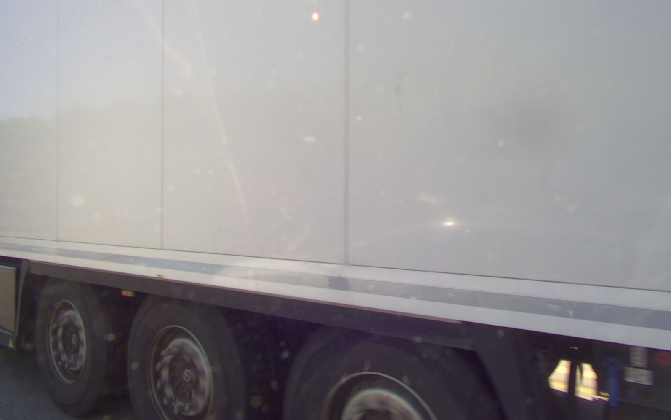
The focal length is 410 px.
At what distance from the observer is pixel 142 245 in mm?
2405

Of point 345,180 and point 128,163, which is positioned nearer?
point 345,180

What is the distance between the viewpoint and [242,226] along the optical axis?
1.98m

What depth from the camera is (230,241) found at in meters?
2.01

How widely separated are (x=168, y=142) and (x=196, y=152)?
0.26 m

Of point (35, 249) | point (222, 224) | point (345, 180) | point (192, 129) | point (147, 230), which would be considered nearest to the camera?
point (345, 180)

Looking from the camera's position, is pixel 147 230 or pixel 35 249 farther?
pixel 35 249

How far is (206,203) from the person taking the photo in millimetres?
2113

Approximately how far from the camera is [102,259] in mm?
2515

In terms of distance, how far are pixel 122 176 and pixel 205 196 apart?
0.73 metres

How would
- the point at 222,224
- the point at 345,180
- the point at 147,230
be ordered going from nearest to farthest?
the point at 345,180 → the point at 222,224 → the point at 147,230

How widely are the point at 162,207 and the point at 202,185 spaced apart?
1.09 feet

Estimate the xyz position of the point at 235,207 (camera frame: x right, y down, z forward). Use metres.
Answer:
(-0.48, -0.01, 2.03)

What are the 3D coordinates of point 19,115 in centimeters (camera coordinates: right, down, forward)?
(-246, -71, 329)

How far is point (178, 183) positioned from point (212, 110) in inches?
17.3

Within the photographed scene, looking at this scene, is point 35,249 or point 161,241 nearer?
point 161,241

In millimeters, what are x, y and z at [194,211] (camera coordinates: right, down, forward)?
(-734, 9, 2177)

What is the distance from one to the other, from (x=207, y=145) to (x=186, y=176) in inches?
8.9

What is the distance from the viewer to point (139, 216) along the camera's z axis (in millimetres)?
2419

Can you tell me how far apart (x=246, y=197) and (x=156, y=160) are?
688 millimetres

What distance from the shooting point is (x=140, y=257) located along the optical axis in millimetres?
2448

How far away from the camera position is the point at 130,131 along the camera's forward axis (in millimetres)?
2464

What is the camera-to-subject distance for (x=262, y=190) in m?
1.90
